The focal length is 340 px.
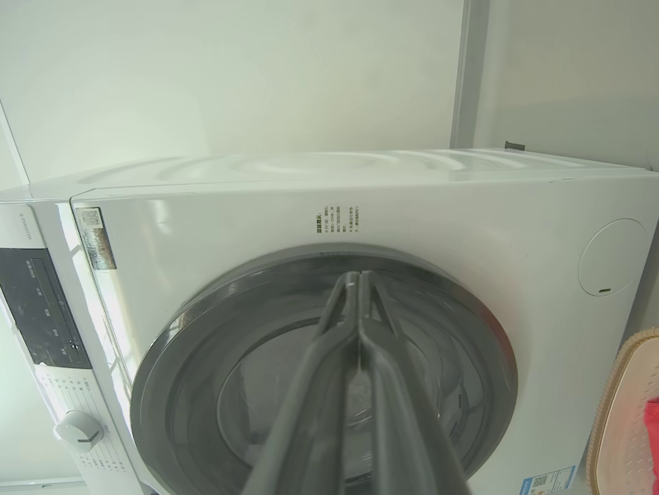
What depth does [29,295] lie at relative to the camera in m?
0.420

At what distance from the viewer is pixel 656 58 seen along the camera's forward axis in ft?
1.404

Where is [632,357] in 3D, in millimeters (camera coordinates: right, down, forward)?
(345, 124, 328)

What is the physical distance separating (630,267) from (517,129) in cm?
51.1

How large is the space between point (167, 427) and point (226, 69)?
32.26 inches

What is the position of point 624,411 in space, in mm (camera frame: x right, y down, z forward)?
(370, 205, 357)

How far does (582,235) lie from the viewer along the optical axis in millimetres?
405

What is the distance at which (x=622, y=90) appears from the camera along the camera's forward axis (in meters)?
0.492

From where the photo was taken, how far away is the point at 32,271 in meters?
0.410

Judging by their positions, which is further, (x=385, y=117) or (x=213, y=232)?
(x=385, y=117)

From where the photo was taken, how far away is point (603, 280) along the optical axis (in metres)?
0.427

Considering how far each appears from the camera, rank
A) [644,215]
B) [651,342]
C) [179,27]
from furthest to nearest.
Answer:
[179,27] → [644,215] → [651,342]

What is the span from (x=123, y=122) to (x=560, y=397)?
3.763 ft

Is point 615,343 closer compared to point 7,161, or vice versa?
point 615,343

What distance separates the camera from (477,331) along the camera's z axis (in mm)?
397

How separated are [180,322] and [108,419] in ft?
0.692

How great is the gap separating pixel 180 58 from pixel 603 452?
1.143m

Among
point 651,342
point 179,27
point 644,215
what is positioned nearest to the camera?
point 651,342

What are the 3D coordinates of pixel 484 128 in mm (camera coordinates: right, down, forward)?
(476, -367, 1005)

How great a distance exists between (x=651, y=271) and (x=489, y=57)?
779mm

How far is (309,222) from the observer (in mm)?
389

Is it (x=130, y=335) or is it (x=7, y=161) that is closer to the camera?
(x=130, y=335)

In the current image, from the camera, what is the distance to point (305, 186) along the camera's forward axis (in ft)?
1.248
